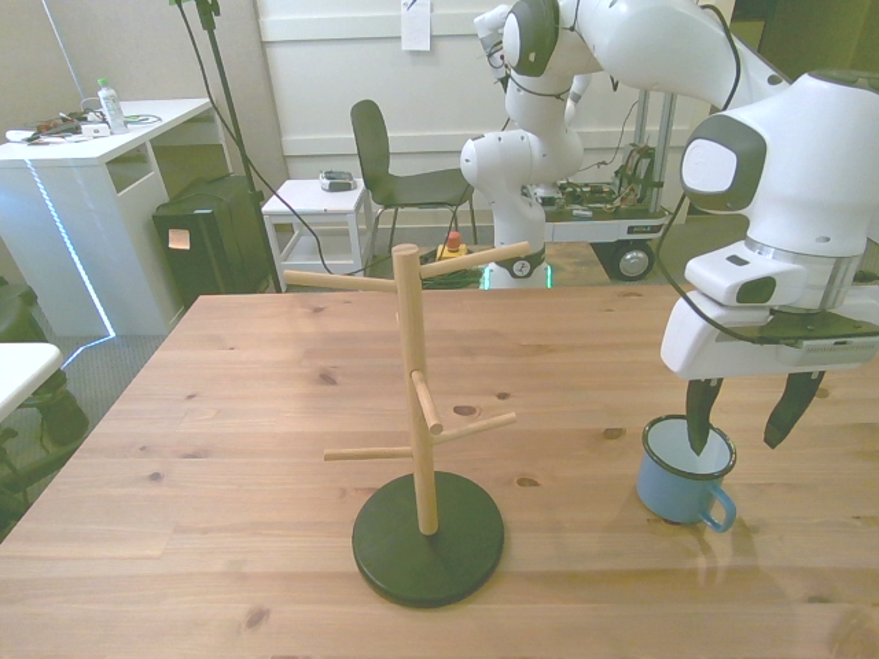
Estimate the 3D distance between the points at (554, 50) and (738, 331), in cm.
48.0
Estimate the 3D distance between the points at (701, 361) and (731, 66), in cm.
34.5
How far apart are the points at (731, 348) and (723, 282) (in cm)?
7.2
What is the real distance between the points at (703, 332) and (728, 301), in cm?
3.5
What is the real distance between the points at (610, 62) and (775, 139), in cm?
26.0
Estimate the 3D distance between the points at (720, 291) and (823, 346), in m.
0.140
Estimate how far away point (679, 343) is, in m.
0.483
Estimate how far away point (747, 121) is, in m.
0.467
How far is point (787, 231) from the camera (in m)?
0.437
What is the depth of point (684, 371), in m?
0.488
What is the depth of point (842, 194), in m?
0.406
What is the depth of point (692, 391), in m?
0.532
